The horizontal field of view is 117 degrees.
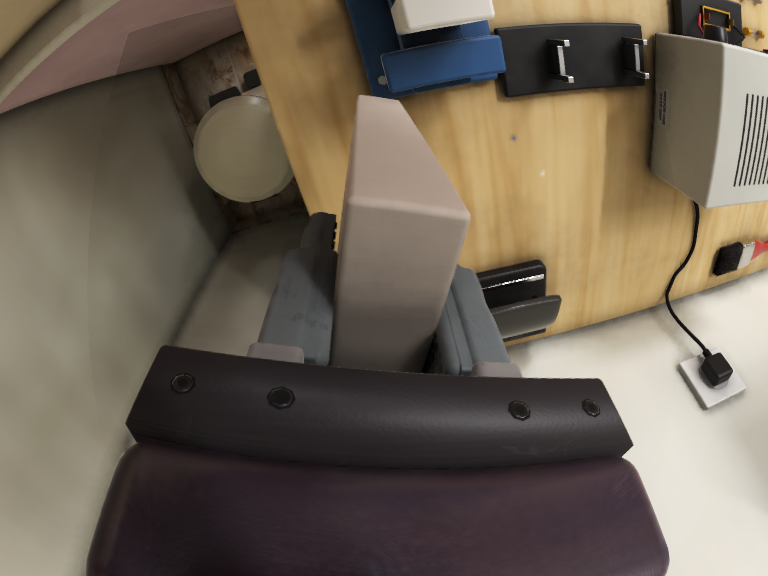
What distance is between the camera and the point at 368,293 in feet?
0.304

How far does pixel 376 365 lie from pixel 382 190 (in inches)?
2.00

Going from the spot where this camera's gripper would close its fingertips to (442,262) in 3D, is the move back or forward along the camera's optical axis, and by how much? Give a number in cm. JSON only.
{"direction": "back", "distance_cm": 6.4}

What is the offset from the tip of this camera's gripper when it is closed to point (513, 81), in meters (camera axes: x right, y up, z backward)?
(0.126, 0.180, -0.154)

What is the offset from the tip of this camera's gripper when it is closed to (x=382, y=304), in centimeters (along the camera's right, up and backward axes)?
(0.3, -2.0, 5.8)

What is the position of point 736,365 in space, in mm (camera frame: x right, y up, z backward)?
(512, -113, -371)

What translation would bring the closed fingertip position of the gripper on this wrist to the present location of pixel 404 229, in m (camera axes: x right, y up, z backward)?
(0.008, -0.003, 0.070)

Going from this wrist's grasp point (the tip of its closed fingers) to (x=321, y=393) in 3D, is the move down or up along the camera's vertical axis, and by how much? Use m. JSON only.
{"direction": "down", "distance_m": 0.034}

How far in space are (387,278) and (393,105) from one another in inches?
6.06

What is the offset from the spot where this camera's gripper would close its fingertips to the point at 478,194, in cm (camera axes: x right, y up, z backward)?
(10.6, 8.5, -23.8)

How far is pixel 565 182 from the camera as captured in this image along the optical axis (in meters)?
0.382

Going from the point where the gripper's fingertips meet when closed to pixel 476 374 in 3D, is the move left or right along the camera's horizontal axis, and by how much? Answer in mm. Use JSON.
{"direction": "right", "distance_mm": 25}

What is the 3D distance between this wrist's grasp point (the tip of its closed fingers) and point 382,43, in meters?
0.239

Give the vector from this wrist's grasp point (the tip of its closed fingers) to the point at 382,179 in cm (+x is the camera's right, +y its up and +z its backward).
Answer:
(0.3, 1.1, 6.3)

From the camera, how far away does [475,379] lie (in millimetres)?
70

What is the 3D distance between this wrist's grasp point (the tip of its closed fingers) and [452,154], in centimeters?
25.3

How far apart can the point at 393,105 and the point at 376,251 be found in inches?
6.04

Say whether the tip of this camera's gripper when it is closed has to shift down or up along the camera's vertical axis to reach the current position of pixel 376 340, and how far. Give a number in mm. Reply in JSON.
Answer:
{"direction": "down", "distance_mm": 30}

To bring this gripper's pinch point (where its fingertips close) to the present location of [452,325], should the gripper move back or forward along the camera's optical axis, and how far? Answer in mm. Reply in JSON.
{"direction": "back", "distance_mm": 54}

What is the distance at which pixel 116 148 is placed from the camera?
657 millimetres
